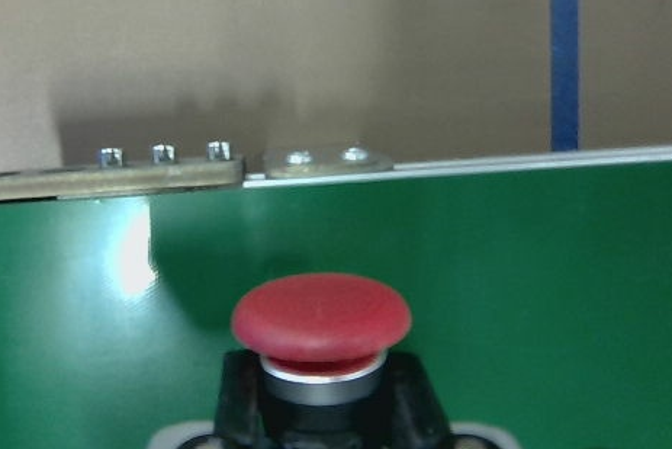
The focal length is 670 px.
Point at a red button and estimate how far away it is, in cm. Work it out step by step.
Position in the image: (315, 323)
Opposite edges: (232, 323), (410, 323)
Span in pixels = 410 - 232 = 178 px
Real span ≈ 4.0 cm
Distance from the camera = focal length * real span / span in pixels = 670 * 4.0 / 178 = 15.1 cm
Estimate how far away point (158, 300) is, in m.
0.177
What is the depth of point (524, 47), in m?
0.238
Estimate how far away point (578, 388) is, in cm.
18.1
